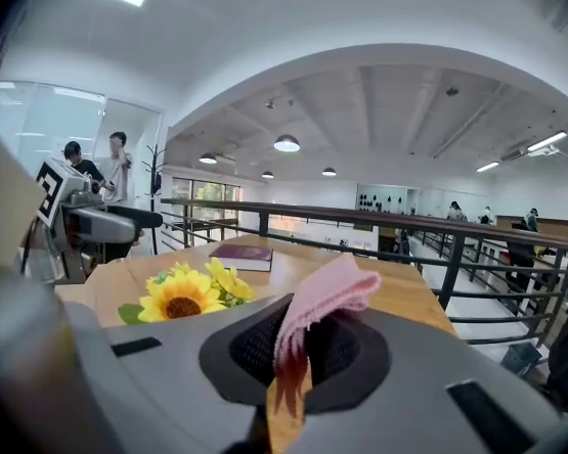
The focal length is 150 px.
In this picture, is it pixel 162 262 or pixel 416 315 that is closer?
pixel 416 315

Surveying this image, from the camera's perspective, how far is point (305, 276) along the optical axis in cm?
50.2

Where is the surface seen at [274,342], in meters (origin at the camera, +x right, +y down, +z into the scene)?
(-0.007, 0.070, 0.084)

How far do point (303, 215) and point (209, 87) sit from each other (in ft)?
6.525

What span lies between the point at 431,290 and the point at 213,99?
2.324m

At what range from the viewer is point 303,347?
3.45 inches

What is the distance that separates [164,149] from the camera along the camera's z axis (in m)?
1.891

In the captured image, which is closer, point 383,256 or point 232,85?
point 383,256

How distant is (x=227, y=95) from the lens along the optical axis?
132.3 centimetres

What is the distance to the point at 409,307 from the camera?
1.013 feet

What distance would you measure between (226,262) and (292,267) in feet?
0.773

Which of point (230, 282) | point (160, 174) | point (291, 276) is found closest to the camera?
point (230, 282)

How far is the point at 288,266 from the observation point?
1.908 feet

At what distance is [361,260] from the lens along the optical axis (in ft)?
2.170

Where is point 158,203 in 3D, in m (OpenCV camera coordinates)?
(-1.871, -0.318, 1.993)

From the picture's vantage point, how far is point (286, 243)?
0.880 metres
